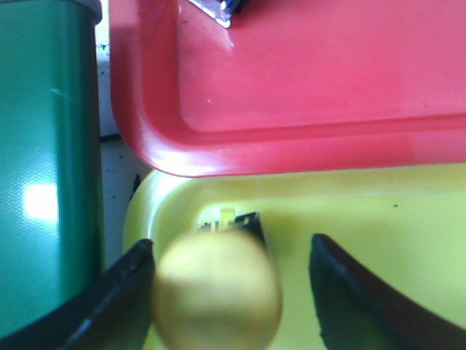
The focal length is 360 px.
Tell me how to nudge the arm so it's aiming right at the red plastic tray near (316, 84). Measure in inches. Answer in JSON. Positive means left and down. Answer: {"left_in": -2, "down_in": -2}
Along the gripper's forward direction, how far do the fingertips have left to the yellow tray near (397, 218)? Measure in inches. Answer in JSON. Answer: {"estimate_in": 2}
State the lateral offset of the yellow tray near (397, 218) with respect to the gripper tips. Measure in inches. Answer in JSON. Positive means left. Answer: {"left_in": -3}
